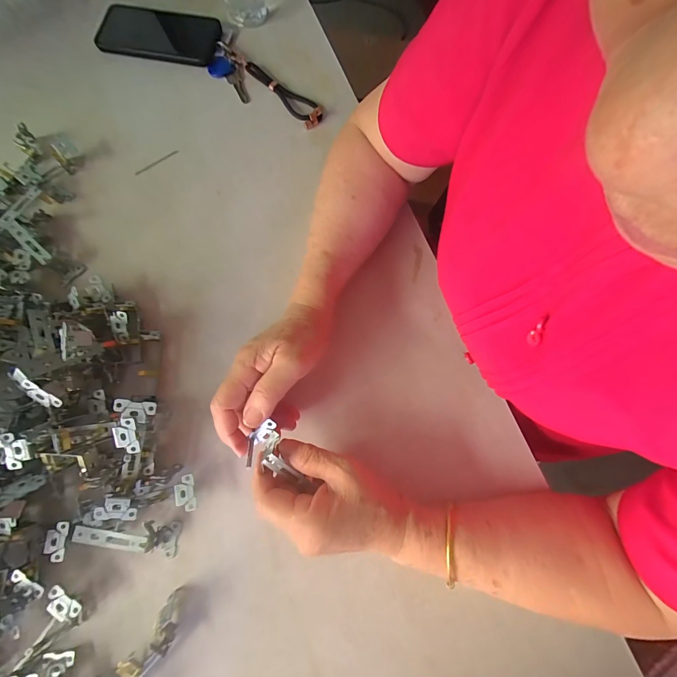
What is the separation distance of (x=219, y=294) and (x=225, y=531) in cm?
25.3

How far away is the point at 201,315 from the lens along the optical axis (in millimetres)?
381

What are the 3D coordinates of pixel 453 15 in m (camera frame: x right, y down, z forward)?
(0.077, -0.215, 0.219)

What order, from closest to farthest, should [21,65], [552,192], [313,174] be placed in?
[552,192] < [313,174] < [21,65]

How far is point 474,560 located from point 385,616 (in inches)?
4.41

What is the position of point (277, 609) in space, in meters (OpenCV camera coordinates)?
(-0.057, 0.255, 0.308)

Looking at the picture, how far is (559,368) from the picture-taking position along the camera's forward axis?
0.735 ft

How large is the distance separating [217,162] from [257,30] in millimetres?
233

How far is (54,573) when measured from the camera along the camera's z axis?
1.025 ft

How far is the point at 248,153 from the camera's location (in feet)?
1.406

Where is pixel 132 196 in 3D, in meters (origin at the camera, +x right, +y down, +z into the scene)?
(-0.261, -0.179, 0.415)

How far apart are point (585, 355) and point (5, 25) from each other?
0.774 meters

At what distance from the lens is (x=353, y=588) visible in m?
0.312

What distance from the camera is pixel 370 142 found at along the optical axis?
345 mm

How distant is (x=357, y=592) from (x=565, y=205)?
14.21 inches

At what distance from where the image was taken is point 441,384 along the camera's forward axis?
37.0 centimetres

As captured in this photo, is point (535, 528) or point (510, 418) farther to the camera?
point (510, 418)

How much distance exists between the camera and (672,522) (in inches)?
9.13

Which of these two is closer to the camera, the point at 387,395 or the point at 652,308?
the point at 652,308

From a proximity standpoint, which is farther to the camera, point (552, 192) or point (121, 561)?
point (121, 561)

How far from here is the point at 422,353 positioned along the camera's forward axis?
374mm

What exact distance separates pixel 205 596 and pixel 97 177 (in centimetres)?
49.2

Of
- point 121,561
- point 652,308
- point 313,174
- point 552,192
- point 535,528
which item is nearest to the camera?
point 652,308
